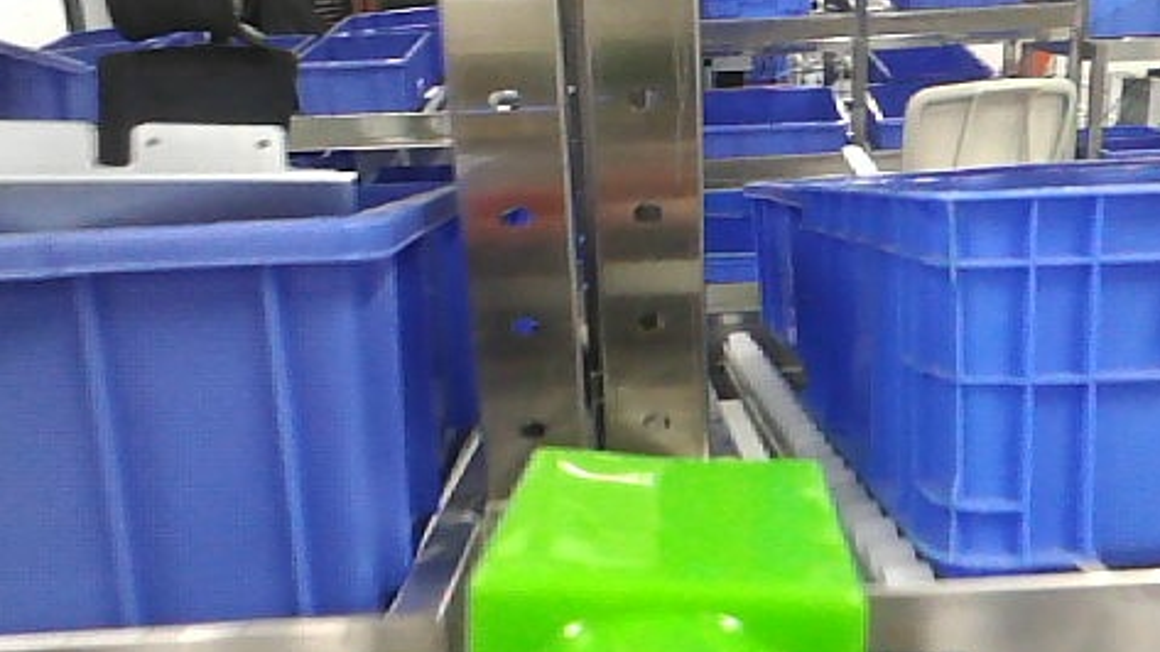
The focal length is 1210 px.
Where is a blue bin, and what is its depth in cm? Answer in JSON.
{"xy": [155, 425], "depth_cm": 43.7}
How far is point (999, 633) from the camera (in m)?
0.445
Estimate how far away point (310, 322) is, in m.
0.432
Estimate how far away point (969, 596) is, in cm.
44.3
